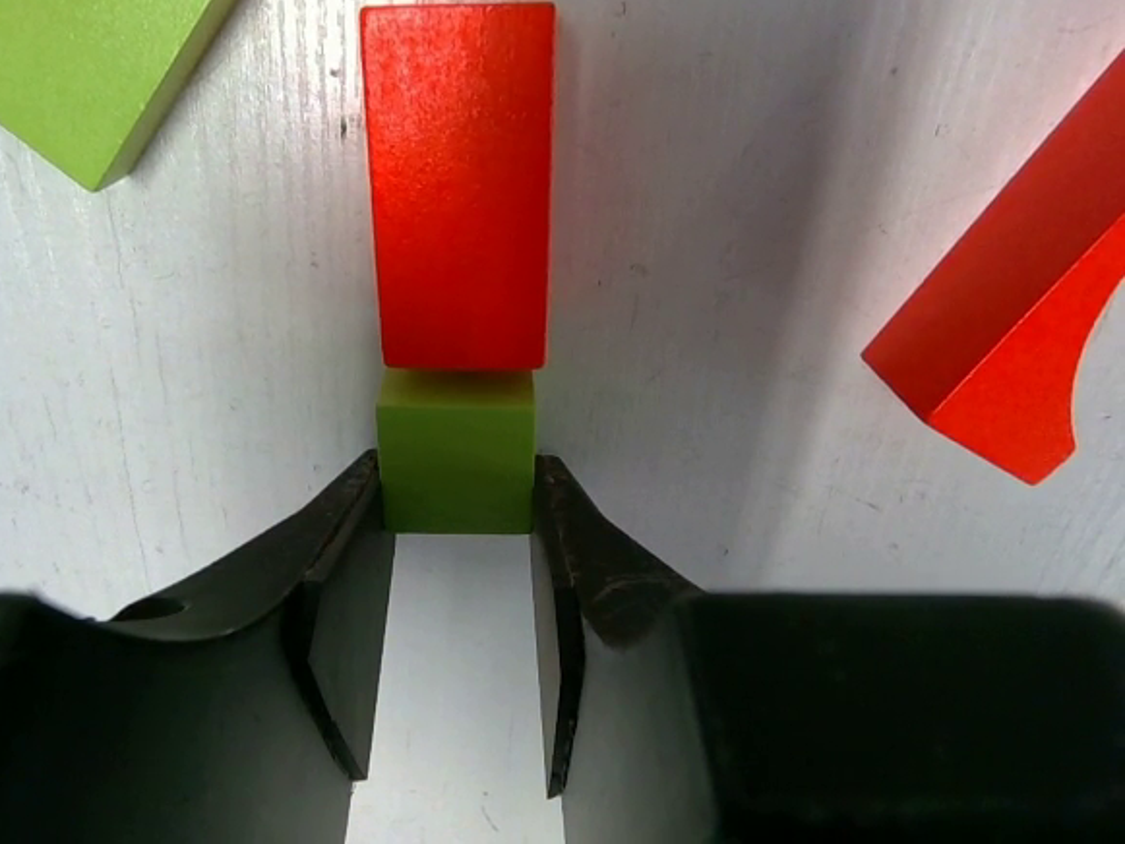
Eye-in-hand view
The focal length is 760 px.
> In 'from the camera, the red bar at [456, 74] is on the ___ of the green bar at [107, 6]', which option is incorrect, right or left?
left
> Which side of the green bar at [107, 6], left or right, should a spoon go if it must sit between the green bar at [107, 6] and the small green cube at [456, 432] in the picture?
right
